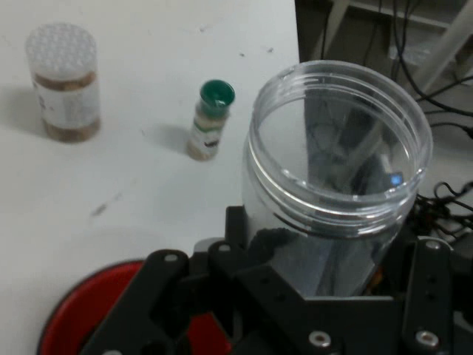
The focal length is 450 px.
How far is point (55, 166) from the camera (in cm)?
49.2
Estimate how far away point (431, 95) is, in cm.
147.2
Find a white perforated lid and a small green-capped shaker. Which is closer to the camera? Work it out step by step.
White perforated lid: pixel (61, 49), depth ≈ 42.6 cm
Small green-capped shaker: pixel (210, 118), depth ≈ 47.2 cm
Comparison: 42.6 < 47.2
Closer: white perforated lid
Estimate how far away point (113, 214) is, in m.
0.478
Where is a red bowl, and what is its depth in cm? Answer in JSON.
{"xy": [82, 310], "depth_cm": 38.0}
